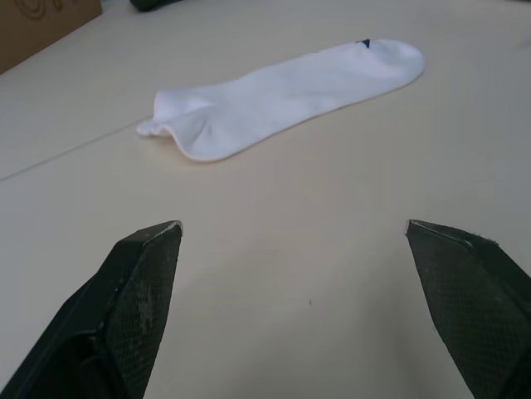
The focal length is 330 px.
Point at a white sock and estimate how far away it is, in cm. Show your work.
Position in the image: (216, 120)
Endpoints: (148, 135), (423, 66)
Apparent size = sqrt((423 - 148)^2 + (135 - 66)^2) = 284 px
Actual size ≈ 22.0 cm
Depth = focal length * actual size / apparent size = 330 * 22.0 / 284 = 25.6 cm
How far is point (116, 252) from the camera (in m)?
0.071
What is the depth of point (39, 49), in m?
0.407
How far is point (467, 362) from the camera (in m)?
0.071
